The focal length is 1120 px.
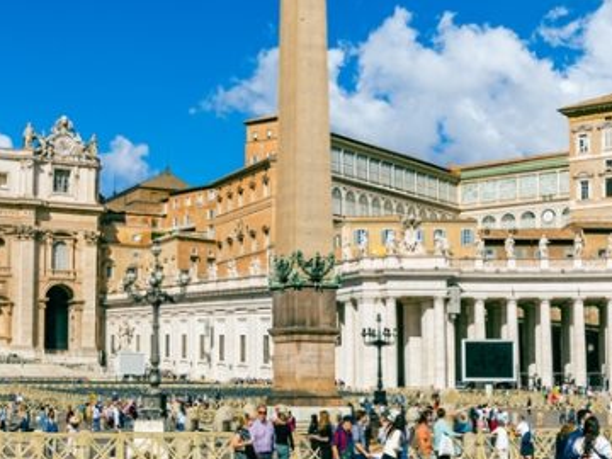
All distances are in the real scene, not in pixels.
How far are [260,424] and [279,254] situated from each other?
7775 mm

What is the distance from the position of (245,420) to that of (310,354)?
315 cm

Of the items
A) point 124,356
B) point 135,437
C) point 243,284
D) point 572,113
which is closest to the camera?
point 135,437

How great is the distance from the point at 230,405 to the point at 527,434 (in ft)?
34.9

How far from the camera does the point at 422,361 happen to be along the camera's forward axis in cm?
5766

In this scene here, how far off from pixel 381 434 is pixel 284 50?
8498mm

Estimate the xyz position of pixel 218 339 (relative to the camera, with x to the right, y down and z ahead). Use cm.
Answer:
(-539, 675, 6851)

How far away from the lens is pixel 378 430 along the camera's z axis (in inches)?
715

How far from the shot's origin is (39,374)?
6611 cm

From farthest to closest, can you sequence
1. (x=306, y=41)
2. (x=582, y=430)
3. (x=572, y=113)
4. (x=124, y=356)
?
(x=572, y=113) > (x=124, y=356) > (x=306, y=41) > (x=582, y=430)

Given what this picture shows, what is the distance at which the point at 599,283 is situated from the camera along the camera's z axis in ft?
192

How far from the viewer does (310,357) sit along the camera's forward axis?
2350 centimetres

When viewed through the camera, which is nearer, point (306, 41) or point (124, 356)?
point (306, 41)

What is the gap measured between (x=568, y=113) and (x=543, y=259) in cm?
2273

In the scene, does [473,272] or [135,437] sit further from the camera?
[473,272]

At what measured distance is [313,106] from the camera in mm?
22437

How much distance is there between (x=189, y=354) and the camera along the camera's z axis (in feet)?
238

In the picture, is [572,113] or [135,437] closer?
[135,437]

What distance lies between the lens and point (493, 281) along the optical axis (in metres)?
58.8

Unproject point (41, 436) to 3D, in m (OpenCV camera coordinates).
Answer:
(-4.36, 3.41, 18.18)

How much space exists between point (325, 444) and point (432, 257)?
4102cm

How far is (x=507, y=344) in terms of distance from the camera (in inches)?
1726

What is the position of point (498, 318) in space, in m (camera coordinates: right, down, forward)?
(10.61, 4.94, 62.36)
